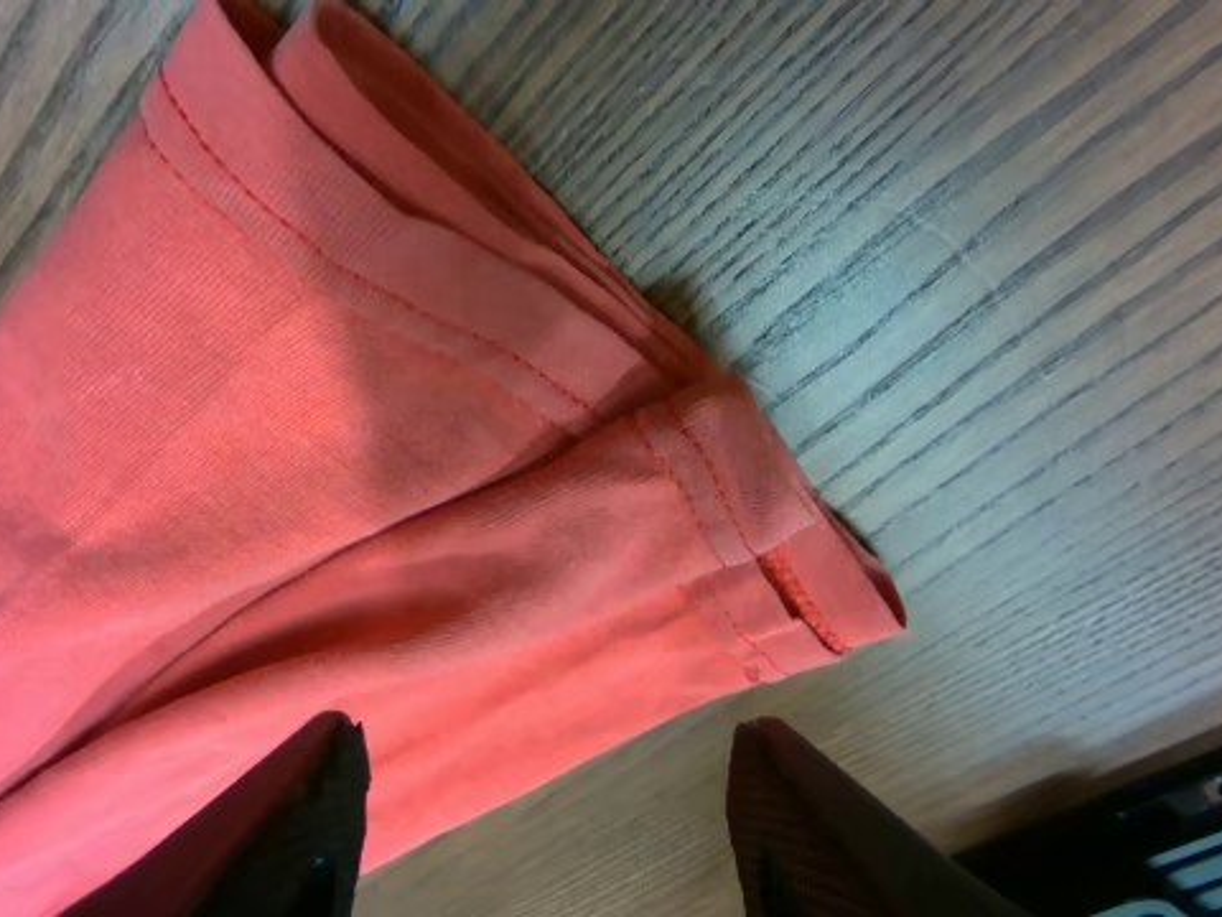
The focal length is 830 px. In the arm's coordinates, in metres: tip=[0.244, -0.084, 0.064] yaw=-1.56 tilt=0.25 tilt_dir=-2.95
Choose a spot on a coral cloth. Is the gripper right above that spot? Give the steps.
Coral cloth: at (334, 467)
Going straight down, the gripper lands at: (530, 424)
Offset right in the image ≈ -0.036 m
Offset up in the image ≈ -0.008 m
Image right, in the arm's axes = (cos(yaw), sin(yaw)) = (cos(-1.56), sin(-1.56)) = (0.011, -1.000)
Image up, in the arm's axes = (-sin(yaw), cos(yaw)) = (1.000, 0.011)
Move = offset right × image right + offset up × image up = -0.036 × (0.011, -1.000) + (-0.008) × (1.000, 0.011) = (-0.008, 0.036) m
Goal = tip + move = (0.244, -0.084) + (-0.008, 0.036) = (0.236, -0.048) m
Length of the move = √((-0.008)² + 0.036²) = 0.037 m
Lined up (within 0.02 m)? 0.037 ≥ 0.02, so no
